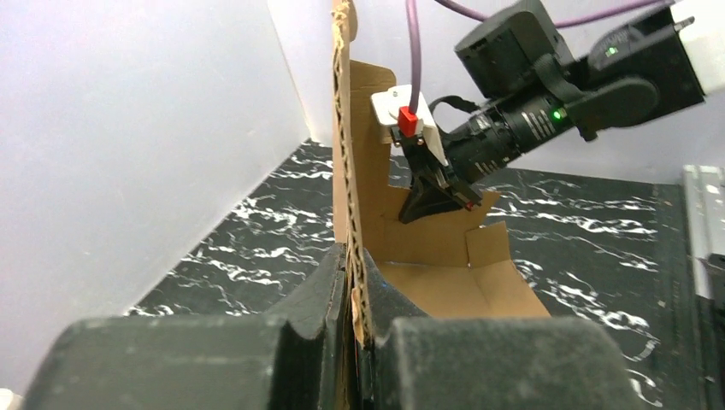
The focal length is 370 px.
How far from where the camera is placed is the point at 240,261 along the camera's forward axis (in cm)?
64.0

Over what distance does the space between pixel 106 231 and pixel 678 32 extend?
0.698 meters

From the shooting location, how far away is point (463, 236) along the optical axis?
46.9cm

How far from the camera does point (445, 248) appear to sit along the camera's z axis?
47.4cm

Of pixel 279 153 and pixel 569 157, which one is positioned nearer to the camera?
pixel 569 157

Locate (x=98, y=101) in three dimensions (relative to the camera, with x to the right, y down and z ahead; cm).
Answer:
(-37.2, -15.6, 52.8)

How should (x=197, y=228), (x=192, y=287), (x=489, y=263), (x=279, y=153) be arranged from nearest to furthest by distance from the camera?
(x=489, y=263)
(x=192, y=287)
(x=197, y=228)
(x=279, y=153)

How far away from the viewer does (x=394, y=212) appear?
1.426 feet

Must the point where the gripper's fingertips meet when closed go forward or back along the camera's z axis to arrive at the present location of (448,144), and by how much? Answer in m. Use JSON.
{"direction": "forward", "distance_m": 0.205}

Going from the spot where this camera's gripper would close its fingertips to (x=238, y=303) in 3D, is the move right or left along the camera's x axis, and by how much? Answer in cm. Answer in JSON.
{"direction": "left", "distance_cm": 17.9}

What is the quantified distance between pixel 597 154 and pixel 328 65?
53.1cm

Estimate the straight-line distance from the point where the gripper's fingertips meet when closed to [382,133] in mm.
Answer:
204

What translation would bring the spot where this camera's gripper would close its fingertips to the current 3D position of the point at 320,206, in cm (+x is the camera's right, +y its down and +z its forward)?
(-6.6, -2.2, 56.0)

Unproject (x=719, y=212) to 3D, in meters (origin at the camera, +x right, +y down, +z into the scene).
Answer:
(0.505, 0.005, 0.507)

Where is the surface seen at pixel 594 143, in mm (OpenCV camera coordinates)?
(400, -110, 613)

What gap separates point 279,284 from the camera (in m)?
0.579

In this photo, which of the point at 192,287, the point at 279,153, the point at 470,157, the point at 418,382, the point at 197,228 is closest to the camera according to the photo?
the point at 418,382

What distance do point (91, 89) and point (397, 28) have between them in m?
0.490

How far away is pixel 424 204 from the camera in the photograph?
405 mm

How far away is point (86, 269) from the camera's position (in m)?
0.551

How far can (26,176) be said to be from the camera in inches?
18.62

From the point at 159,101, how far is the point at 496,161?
21.27 inches

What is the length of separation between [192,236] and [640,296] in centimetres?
70.4

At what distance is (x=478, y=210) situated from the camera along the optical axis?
18.19 inches

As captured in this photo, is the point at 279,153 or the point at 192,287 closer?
the point at 192,287

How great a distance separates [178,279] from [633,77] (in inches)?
26.33

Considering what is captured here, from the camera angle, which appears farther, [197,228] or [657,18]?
[197,228]
